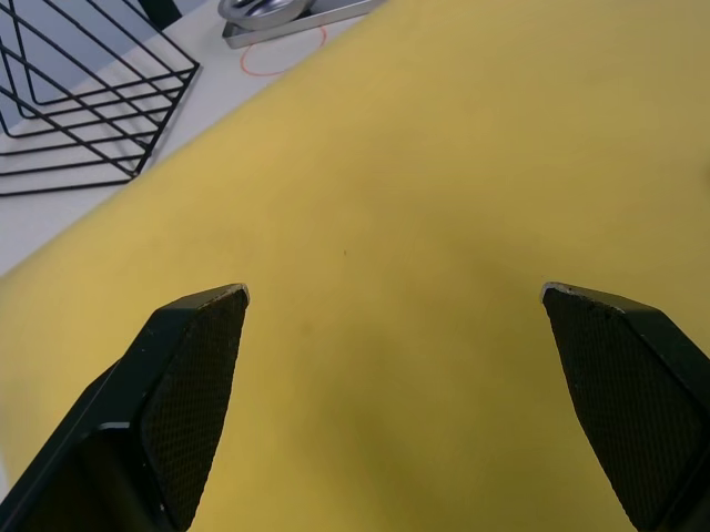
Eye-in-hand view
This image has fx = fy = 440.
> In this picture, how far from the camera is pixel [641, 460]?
Pixel [641, 460] is at a depth of 67 millimeters.
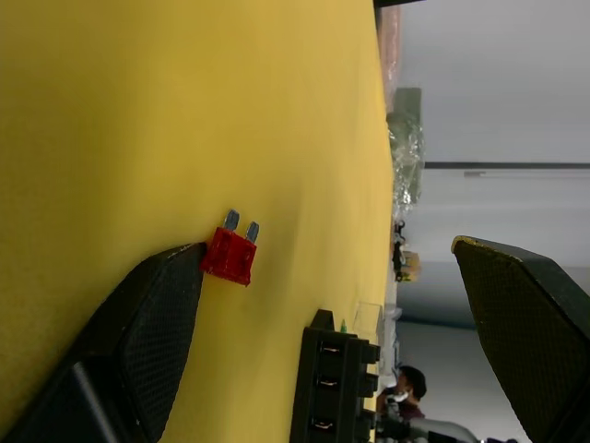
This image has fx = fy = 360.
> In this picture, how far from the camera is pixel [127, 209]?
Pixel [127, 209] is at a depth of 75 millimeters.
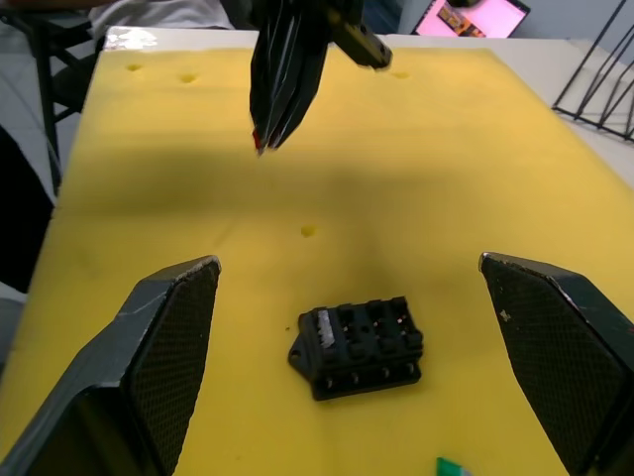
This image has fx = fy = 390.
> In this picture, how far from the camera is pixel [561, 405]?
Pixel [561, 405] is at a depth of 71 millimeters.
